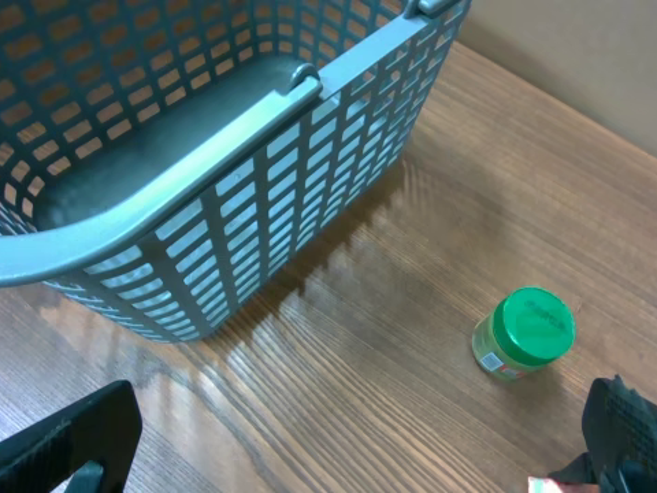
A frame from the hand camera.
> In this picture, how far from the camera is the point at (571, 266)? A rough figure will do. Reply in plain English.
The depth of the point at (571, 266) is 49 cm.
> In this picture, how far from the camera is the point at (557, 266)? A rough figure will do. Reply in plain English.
The depth of the point at (557, 266) is 49 cm.
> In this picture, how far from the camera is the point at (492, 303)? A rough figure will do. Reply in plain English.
The depth of the point at (492, 303) is 47 cm.
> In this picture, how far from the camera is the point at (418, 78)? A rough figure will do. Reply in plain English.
The depth of the point at (418, 78) is 36 cm.
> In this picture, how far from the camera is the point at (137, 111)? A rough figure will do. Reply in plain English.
The depth of the point at (137, 111) is 51 cm.
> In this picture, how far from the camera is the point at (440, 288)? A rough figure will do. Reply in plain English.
The depth of the point at (440, 288) is 47 cm.
